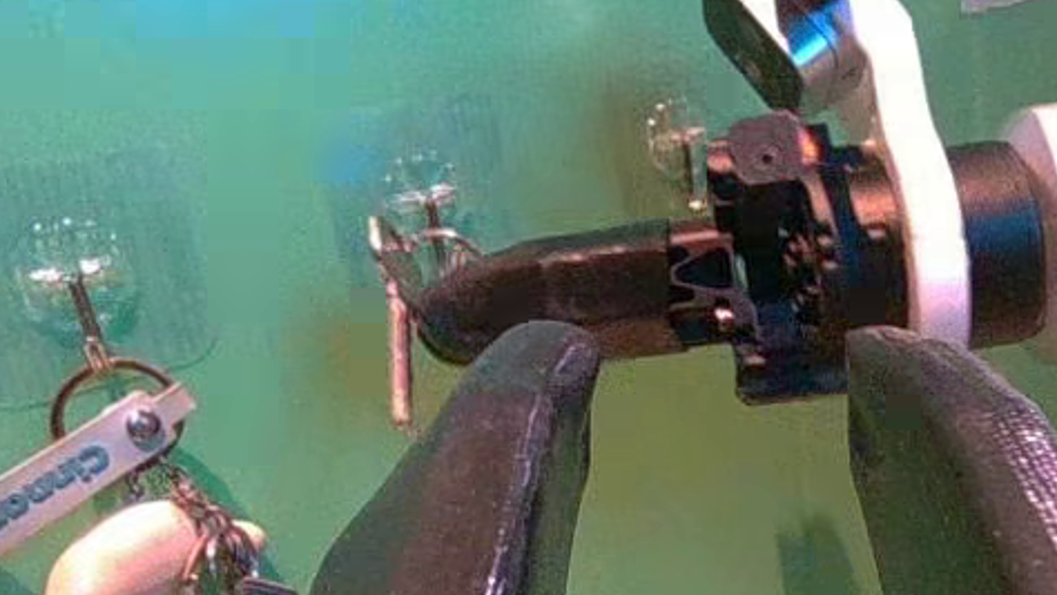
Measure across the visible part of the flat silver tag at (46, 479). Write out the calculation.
True size ≈ 1.6 cm
Edge pixels: (31, 455), (67, 514)
Size in the image = √((67 - 31)² + (514 - 455)²) = 69 px
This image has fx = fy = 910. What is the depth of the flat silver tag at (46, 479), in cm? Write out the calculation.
Depth = focal length × true size / size in the image = 910 × 1.6 / 69 = 21.1 cm
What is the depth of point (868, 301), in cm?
18.5
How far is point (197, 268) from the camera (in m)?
0.23
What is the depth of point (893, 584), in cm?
9.2
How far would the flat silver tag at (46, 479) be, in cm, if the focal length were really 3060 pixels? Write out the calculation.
Depth = focal length × true size / size in the image = 3060 × 1.6 / 69 = 71.0 cm
